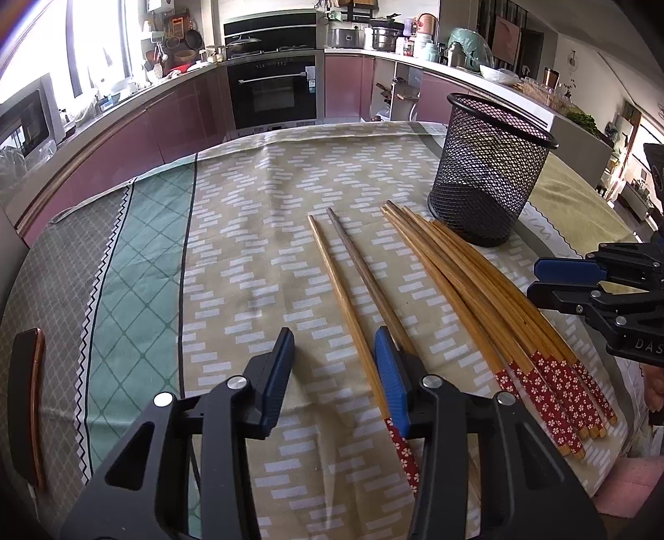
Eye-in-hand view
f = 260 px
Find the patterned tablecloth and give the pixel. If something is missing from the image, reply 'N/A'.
(257,258)
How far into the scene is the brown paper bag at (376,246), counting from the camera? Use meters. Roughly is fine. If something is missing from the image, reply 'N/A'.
N/A
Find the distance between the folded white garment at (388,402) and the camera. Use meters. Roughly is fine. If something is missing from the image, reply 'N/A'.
N/A
